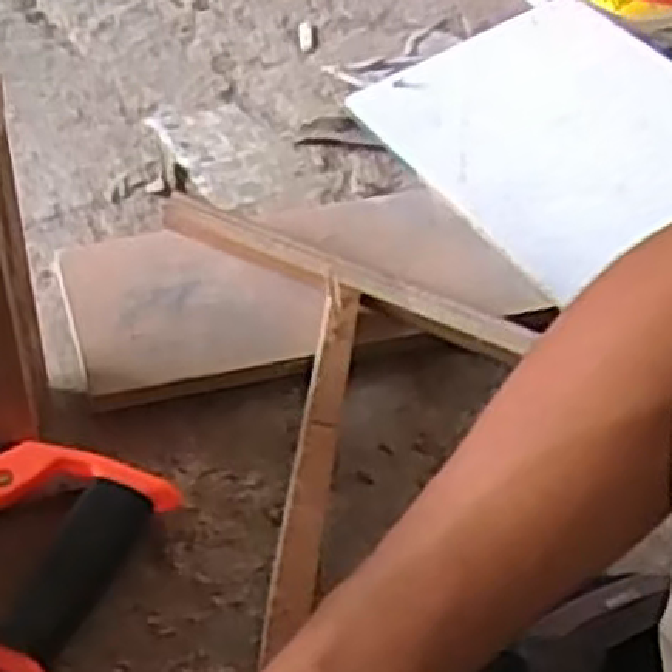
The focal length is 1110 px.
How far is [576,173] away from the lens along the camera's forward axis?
2.440 ft

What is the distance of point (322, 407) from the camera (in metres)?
0.603

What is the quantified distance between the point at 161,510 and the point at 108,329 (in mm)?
118

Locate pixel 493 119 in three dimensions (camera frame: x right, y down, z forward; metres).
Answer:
(0.105, -0.147, 0.772)

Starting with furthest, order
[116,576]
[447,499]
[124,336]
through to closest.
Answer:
[124,336] > [116,576] > [447,499]

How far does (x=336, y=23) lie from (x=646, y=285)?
1.650 ft

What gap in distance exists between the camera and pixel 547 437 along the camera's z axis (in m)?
0.409

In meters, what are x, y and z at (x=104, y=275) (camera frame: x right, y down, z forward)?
(-0.139, -0.036, 0.654)

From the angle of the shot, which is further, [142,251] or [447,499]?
[142,251]

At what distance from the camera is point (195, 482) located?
594 millimetres

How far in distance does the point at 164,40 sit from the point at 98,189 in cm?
16.5

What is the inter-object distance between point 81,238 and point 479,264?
247 millimetres

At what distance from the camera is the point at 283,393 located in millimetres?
640

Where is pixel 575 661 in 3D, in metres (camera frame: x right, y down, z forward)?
(0.107, 0.147, 0.515)

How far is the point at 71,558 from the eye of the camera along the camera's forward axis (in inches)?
21.57

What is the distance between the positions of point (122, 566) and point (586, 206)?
0.374 metres

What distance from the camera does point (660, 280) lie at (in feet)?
1.384

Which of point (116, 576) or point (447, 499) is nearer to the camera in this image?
point (447, 499)

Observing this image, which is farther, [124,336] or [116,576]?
[124,336]

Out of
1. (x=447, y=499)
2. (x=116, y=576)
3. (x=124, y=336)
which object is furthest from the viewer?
(x=124, y=336)

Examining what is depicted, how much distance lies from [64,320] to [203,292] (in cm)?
8.4

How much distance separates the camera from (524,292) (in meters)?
0.680

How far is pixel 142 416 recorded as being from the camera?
613 millimetres
